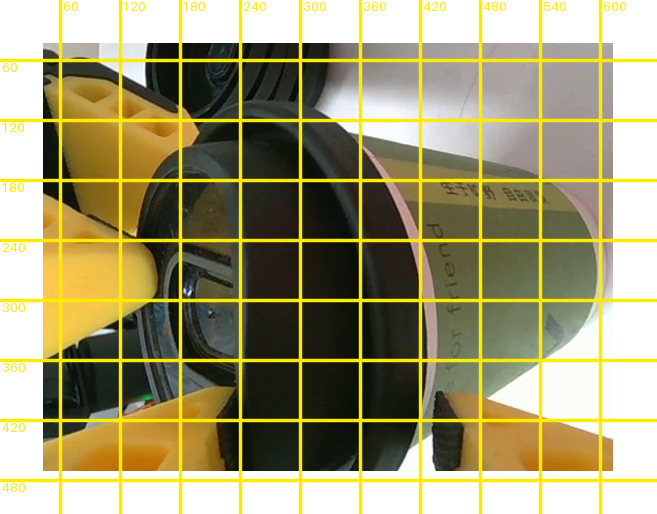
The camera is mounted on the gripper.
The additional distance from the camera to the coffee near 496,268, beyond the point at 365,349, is 22 mm.
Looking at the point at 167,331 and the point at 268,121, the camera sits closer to the point at 268,121.
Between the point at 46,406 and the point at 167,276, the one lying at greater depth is the point at 46,406.
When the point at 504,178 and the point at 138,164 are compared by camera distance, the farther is the point at 138,164.
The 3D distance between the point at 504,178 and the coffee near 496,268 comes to 32 mm.
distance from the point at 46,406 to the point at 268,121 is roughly 361 mm
